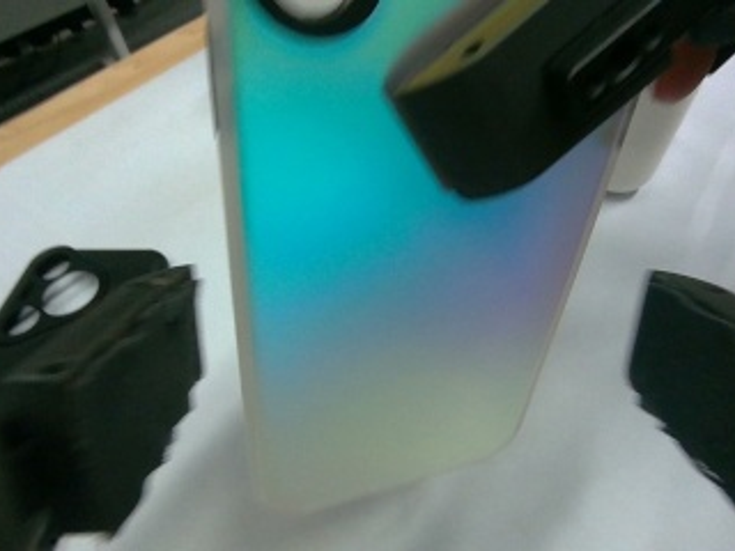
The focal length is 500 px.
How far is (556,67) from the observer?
0.07 metres

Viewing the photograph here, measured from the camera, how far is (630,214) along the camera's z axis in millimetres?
276

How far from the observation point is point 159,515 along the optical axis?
19.3 centimetres

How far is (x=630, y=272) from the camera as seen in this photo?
0.824 feet

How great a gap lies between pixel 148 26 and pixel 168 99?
194.5 cm

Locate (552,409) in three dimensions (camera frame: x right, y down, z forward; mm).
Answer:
(78, 57, 209)

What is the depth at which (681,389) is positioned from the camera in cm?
8.7

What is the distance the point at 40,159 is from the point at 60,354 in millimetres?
358

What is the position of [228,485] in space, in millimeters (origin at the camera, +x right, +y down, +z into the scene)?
(-55, 84, 199)

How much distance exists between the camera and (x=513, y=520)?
18.3 cm

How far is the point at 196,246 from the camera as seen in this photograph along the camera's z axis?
286 mm

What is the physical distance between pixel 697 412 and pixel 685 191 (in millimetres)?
249

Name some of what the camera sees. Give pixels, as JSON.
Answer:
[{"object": "case", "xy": [400, 265]}]

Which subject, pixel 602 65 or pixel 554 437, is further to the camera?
pixel 554 437

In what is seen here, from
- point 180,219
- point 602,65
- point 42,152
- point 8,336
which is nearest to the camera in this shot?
point 602,65

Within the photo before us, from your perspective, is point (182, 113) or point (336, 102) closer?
point (336, 102)

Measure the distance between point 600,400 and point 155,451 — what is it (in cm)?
18.8

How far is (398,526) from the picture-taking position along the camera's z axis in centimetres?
18.4
